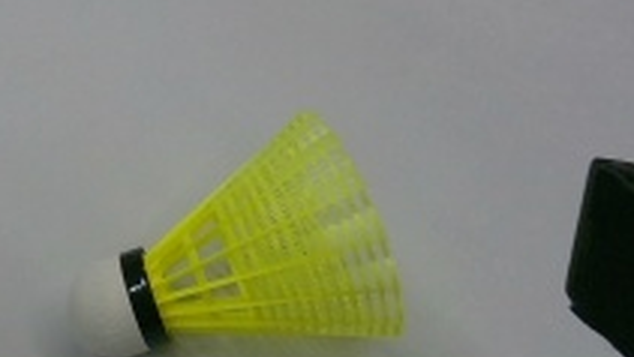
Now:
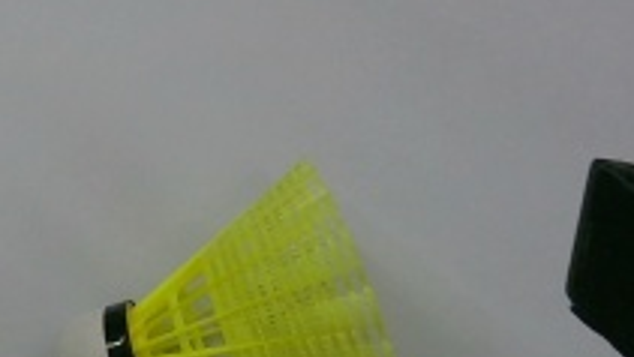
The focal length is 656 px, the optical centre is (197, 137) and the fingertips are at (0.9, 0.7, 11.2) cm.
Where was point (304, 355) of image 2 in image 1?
[314, 277]
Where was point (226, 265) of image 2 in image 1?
[237, 202]
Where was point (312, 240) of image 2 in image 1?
[318, 172]
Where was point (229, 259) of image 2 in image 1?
[240, 197]
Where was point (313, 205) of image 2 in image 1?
[317, 143]
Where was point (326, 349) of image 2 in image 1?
[334, 270]
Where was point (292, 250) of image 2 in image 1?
[300, 182]
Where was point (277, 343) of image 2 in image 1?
[288, 268]
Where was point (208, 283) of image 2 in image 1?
[221, 219]
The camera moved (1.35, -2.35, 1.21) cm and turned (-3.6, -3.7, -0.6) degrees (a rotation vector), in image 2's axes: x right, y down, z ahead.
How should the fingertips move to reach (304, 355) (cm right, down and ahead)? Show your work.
Same point in image 1: (314, 277)
Lens distortion: small
Without the rotation = (314, 277) rotated by (3.6, 3.7, 0.6) degrees = (355, 237)
Disparity in y = 237 − 355 = -118 px
Pixels from centre = 237 − 137 = 100 px
Depth = (focal length × move down − pixels from centre × move ahead) ÷ disparity = (656 × (-2.35) − 100 × 1.21) ÷ (-118) = (-1541.6 − 121) ÷ (-118) = -1662.6 ÷ (-118) = 14.1 cm
Right of the camera = (x − centre x) × depth ÷ focal length = (304 − 197) × 14.1 ÷ 656 = 2.3 cm
Down from the camera = (y − centre y) × depth ÷ focal length = (355 − 137) × 14.1 ÷ 656 = 4.7 cm
From the fingertips = (right, down, depth) − fingertips = (2.3, 4.7, 14.1) − (0.9, 0.7, 11.2) = (1.4, 4.0, 2.9) cm
Would the fingertips close on that exact spot? no
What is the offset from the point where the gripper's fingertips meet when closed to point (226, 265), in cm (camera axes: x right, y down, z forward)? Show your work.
Same point in image 1: (237, 202)
Lens distortion: small
Without the rotation = (237, 202) rotated by (3.6, 3.7, 0.6) degrees = (279, 161)
Disparity in y = 161 − 265 = -104 px
Pixels from centre = 161 − 137 = 24 px
Depth = (focal length × move down − pixels from centre × move ahead) ÷ disparity = (656 × (-2.35) − 24 × 1.21) ÷ (-104) = (-1541.6 − 29.04) ÷ (-104) = -1570.64 ÷ (-104) = 15.1 cm
Right of the camera = (x − centre x) × depth ÷ focal length = (226 − 197) × 15.1 ÷ 656 = 0.7 cm
Down from the camera = (y − centre y) × depth ÷ focal length = (265 − 137) × 15.1 ÷ 656 = 2.9 cm
From the fingertips = (right, down, depth) − fingertips = (0.7, 2.9, 15.1) − (0.9, 0.7, 11.2) = (-0.2, 2.2, 3.9) cm
Would the fingertips close on that exact spot? no
